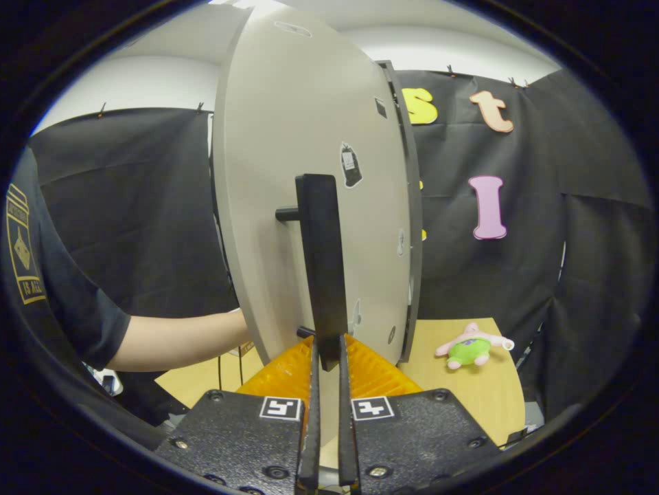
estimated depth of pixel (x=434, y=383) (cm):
47.0
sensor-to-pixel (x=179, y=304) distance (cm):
94.3
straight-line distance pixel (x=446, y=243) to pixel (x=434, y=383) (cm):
60.9
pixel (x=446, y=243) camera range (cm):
81.5
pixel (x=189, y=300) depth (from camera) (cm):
97.6
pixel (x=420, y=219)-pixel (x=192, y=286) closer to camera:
pixel (x=420, y=219)
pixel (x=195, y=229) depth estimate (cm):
99.1
